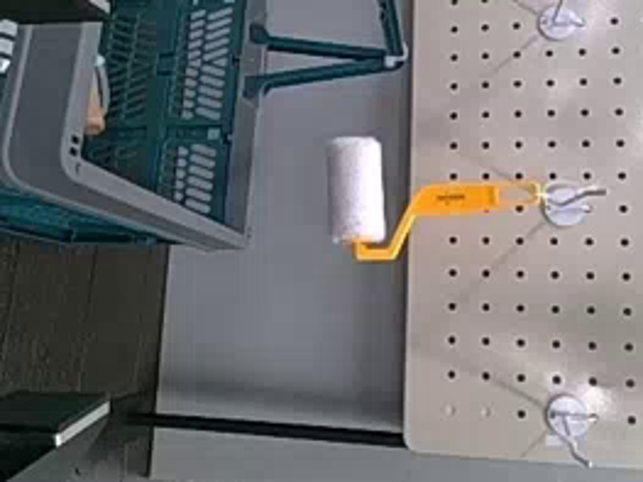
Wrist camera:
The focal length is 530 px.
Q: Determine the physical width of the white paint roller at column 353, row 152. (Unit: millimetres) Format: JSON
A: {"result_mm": 39}
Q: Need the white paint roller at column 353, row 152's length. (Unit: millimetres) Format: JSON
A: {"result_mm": 75}
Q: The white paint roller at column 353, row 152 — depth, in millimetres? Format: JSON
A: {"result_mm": 386}
